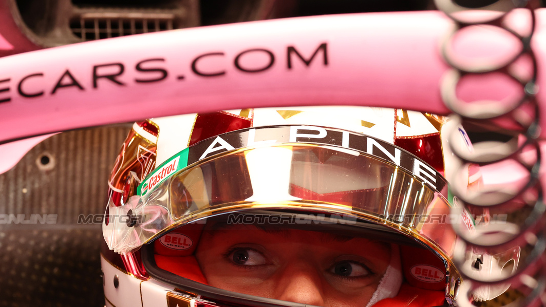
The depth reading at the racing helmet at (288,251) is 22.9 inches.
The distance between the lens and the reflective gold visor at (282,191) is 20.0 inches.
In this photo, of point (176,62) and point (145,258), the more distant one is point (145,258).
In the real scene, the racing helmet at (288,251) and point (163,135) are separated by 5.5 inches, point to point.
